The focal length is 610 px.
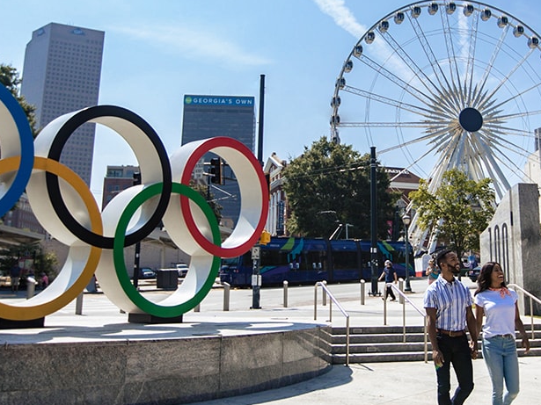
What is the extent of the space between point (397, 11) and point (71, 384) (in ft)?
121

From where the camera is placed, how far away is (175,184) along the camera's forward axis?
11189 millimetres

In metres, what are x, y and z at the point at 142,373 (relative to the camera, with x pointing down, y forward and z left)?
(1.93, 7.10, 1.42)

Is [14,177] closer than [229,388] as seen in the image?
No

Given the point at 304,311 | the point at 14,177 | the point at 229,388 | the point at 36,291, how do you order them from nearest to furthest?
the point at 229,388
the point at 14,177
the point at 304,311
the point at 36,291

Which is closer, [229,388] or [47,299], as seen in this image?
[229,388]

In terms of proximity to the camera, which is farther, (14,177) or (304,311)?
(304,311)

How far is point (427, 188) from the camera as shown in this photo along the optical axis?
3813 centimetres

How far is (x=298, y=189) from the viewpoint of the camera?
195 ft

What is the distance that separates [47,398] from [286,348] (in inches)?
125

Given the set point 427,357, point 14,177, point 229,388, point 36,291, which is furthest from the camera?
point 36,291

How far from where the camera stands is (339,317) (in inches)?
614

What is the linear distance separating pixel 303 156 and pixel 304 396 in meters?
54.9

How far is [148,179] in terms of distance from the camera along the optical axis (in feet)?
36.6

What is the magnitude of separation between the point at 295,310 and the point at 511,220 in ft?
23.3

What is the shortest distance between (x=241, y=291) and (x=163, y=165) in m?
22.5

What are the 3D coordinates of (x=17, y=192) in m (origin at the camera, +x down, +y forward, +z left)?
(-0.16, 9.26, 3.70)

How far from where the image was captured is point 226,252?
1162 cm

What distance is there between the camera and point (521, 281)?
16.0 m

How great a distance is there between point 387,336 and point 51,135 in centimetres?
696

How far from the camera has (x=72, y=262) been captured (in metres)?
10.3

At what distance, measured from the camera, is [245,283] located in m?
34.7

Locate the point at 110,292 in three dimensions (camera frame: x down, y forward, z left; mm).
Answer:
(1509, 10530, 2663)
